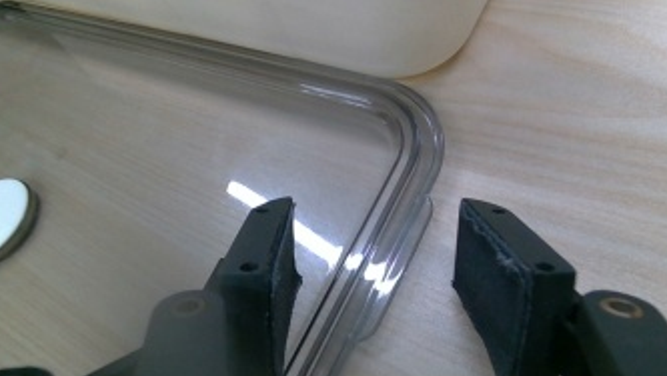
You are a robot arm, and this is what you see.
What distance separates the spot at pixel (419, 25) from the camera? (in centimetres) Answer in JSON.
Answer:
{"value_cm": 13.1}
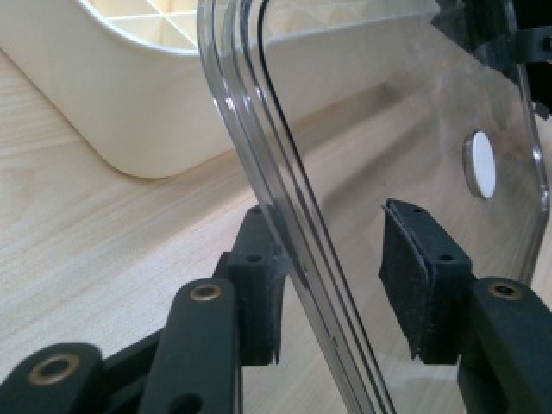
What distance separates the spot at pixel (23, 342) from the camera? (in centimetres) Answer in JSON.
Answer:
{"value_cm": 13.4}
